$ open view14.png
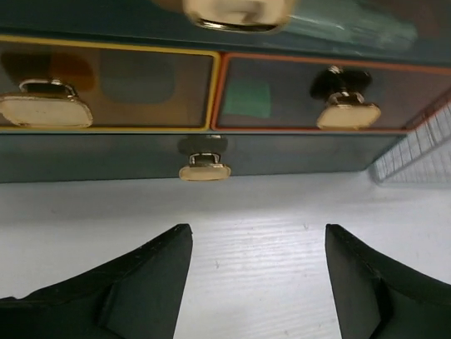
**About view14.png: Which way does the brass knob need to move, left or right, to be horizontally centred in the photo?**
right

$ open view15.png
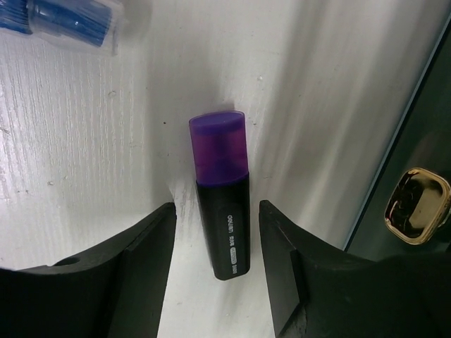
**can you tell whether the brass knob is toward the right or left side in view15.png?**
right

